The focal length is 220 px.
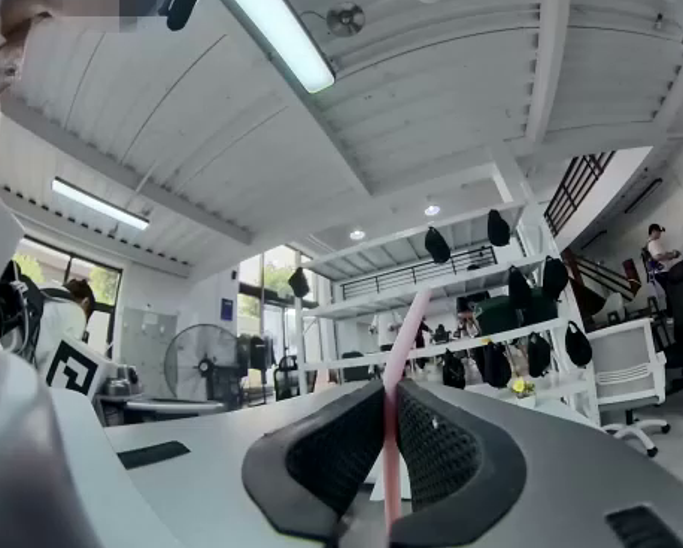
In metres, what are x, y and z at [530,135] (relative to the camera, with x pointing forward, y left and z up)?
(1.592, -1.886, 1.479)

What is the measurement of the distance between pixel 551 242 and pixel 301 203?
261.3cm

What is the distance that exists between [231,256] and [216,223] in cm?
76.5

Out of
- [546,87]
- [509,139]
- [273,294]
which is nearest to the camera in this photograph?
[546,87]

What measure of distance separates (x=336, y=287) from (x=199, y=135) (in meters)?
1.992

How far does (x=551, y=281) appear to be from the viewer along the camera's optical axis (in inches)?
37.46

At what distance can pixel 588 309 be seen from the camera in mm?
3345

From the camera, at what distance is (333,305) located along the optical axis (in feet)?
5.668

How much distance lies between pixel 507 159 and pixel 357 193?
170.2 centimetres

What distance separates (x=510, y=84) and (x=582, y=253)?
18.614 feet

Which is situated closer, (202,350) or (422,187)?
(202,350)

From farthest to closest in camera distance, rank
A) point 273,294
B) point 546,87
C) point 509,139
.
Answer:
1. point 273,294
2. point 509,139
3. point 546,87

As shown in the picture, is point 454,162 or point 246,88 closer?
point 246,88

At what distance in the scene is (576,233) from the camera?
3.371m

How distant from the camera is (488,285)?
1.612 metres

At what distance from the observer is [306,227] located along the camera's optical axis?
285.7cm

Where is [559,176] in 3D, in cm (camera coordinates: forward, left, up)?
(348.4, -499.0, 234.0)

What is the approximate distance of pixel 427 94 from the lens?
1481 millimetres

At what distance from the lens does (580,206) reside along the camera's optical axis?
2961mm

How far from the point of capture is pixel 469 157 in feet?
6.454

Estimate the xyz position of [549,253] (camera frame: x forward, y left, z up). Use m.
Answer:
(1.032, -1.281, 0.132)

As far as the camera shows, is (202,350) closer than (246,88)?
No

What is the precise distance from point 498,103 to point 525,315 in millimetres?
1907
